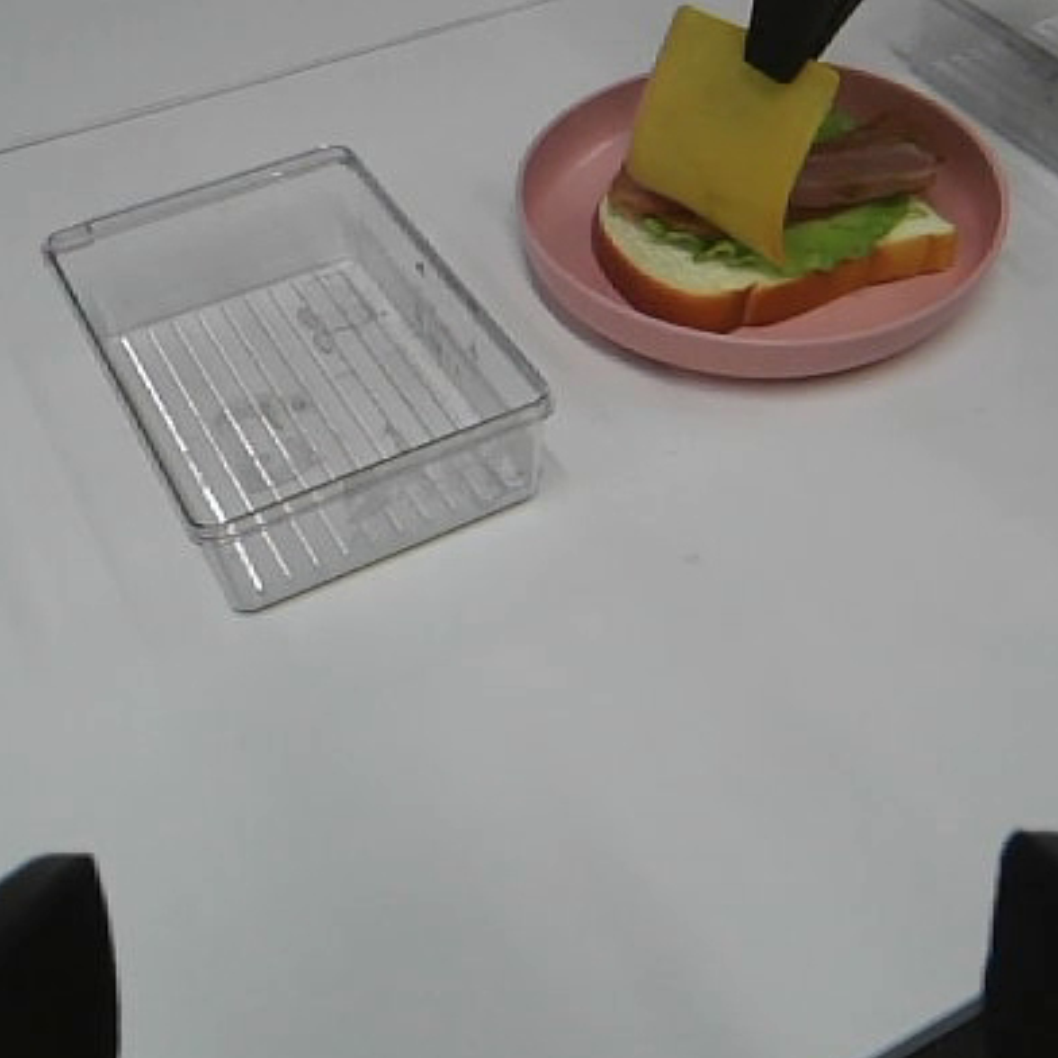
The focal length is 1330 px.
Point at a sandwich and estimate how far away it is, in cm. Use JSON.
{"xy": [759, 201], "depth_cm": 52.8}
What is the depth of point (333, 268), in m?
0.59
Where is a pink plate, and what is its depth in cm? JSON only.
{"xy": [576, 157], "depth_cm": 62.1}
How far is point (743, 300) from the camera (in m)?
0.54
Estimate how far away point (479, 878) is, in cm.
39.6
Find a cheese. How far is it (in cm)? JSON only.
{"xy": [719, 133], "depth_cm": 52.8}
